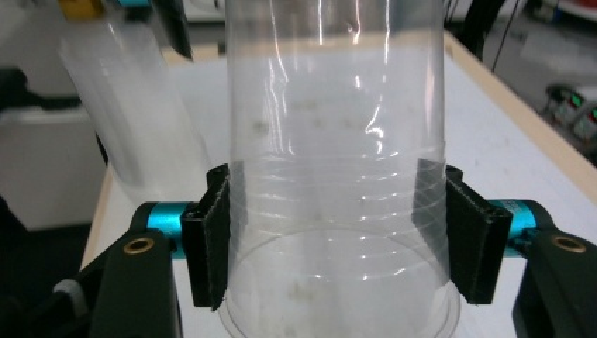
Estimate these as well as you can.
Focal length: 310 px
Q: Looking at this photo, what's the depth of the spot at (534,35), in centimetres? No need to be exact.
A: Around 208 centimetres.
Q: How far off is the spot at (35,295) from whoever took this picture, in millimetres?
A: Approximately 365 millimetres.
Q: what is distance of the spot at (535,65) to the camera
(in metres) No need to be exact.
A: The depth is 1.84 metres.
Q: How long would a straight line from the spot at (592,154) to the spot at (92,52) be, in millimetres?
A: Close to 1736 millimetres.
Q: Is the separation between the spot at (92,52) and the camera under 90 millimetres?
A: no
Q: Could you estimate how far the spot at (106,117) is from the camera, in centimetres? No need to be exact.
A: 18 centimetres, roughly.
